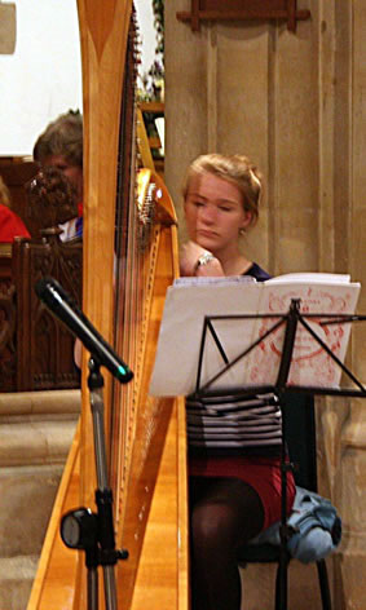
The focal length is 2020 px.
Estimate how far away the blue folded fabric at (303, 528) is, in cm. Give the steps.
Edges: (252, 543), (341, 519)
True span ≈ 26.9 cm
Span in pixels = √((341 - 252)² + (543 - 519)²) = 92 px
Depth = focal length · true span / span in pixels = 2020 · 26.9 / 92 = 590.6 cm
